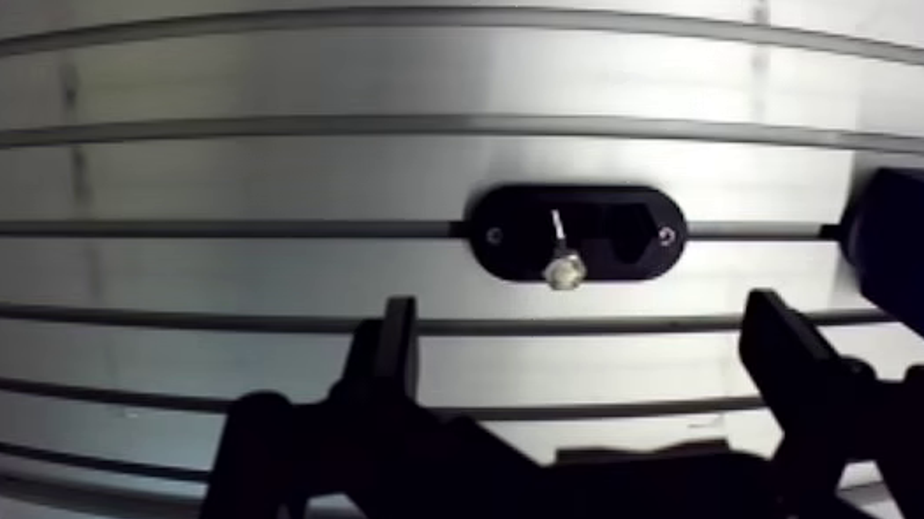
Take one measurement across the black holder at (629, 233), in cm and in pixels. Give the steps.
Actual size ≈ 10.7 cm
Edge pixels: (463, 237), (687, 237)
Size in the image = 687 - 463 = 224 px
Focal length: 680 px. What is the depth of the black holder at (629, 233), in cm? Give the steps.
Distance from the camera = focal length · actual size / size in the image = 680 · 10.7 / 224 = 32.5 cm
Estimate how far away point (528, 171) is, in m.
0.314
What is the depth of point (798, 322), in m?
0.144
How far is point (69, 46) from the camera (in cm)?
29.4
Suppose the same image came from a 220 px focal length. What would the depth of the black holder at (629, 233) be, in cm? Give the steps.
Distance from the camera = focal length · actual size / size in the image = 220 · 10.7 / 224 = 10.5 cm
